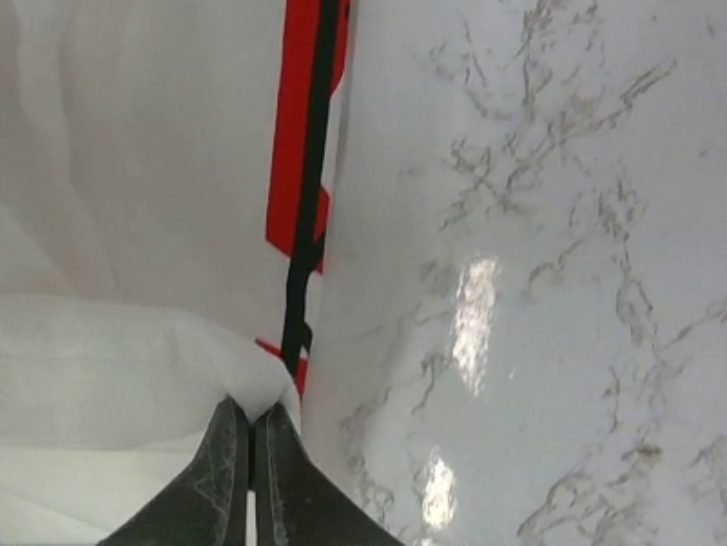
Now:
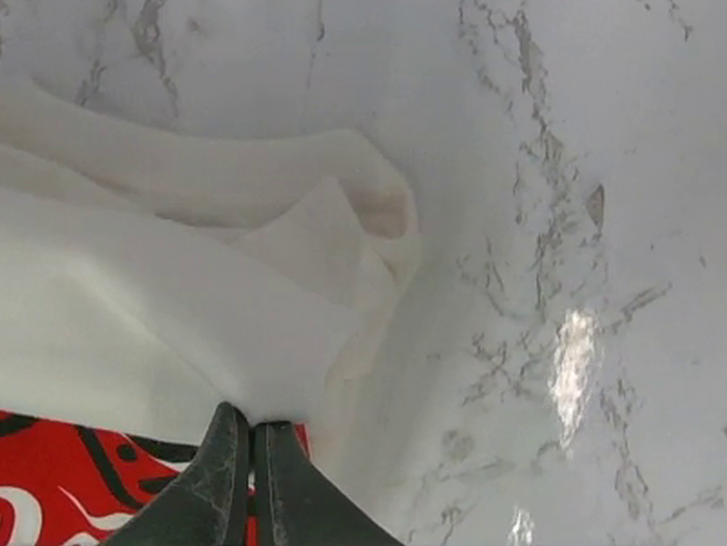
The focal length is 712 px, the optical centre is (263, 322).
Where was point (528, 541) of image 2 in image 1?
[520, 385]
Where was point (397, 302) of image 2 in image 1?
[362, 109]
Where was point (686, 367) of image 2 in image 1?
[692, 160]
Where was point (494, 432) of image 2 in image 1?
[478, 259]
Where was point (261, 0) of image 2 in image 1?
out of view
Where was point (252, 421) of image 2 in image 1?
on the gripper
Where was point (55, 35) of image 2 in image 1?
out of view
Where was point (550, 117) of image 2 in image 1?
out of view
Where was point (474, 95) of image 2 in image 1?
out of view
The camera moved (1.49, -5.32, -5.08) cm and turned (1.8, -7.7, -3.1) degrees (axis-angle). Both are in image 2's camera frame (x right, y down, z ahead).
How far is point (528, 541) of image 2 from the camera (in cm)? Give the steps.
Match in image 1: (520, 385)
Lens distortion: small
Without the rotation = (520, 385) rotated by (-1.8, 7.7, 3.1) degrees = (631, 430)
Disparity in y = 430 - 541 = -111 px
Pixels from centre = 430 - 322 = 108 px
Depth = (focal length * move down - pixels from centre * move ahead) / disparity = (712 * (-5.32) - 108 * (-5.08)) / (-111) = (-3787.84 - (-548.64)) / (-111) = -3239.2 / (-111) = 29.2 cm
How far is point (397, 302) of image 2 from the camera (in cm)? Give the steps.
Match in image 1: (362, 109)
Lens distortion: small
Without the rotation = (362, 109) rotated by (-1.8, 7.7, 3.1) degrees = (472, 136)
Disparity in y = 136 - 302 = -166 px
Pixels from centre = 136 - 322 = -186 px
Depth = (focal length * move down - pixels from centre * move ahead) / disparity = (712 * (-5.32) - (-186) * (-5.08)) / (-166) = (-3787.84 - 944.88) / (-166) = -4732.72 / (-166) = 28.5 cm
